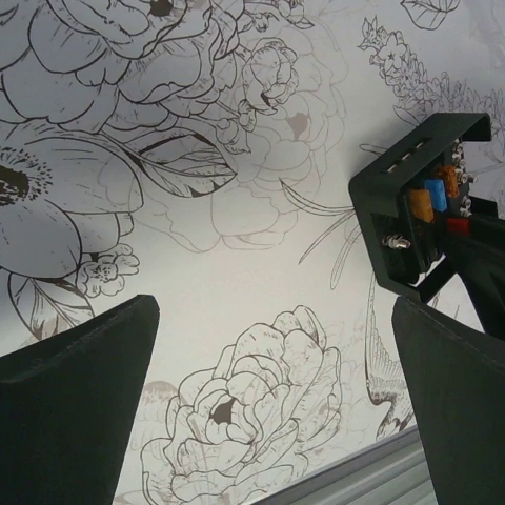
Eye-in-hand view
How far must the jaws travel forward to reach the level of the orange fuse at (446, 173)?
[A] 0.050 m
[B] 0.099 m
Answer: B
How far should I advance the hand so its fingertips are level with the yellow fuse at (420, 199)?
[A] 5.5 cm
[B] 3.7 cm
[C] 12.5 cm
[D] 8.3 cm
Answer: D
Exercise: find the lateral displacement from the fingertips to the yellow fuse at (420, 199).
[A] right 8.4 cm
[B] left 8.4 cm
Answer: A
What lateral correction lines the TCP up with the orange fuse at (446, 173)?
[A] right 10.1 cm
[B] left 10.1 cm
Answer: A
